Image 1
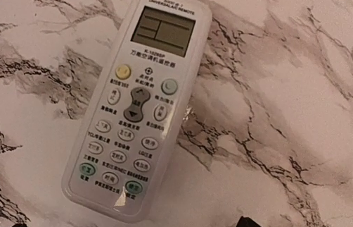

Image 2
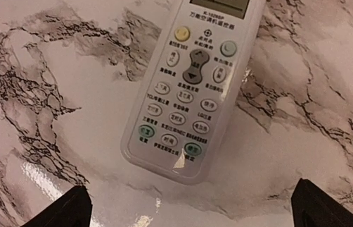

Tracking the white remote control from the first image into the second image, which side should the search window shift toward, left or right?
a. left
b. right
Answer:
b.
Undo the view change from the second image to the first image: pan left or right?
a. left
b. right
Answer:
a.
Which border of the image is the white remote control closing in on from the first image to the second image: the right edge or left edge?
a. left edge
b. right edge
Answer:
b.
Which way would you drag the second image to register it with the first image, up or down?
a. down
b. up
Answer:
a.
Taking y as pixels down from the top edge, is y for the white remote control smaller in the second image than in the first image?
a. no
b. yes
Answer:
b.
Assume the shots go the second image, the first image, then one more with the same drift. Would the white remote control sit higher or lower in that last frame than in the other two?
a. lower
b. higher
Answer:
a.
